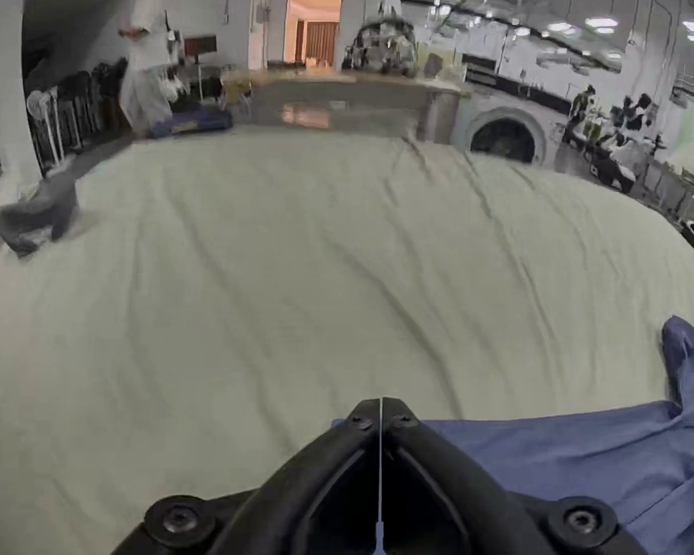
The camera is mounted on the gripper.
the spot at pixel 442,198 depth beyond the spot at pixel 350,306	8 inches.
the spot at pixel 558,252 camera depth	16 inches.
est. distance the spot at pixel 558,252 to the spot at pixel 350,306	15 inches.
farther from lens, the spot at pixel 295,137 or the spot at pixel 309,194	The spot at pixel 295,137.
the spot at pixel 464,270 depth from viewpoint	14 inches.
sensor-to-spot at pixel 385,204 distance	18 inches.
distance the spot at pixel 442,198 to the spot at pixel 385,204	5 inches.
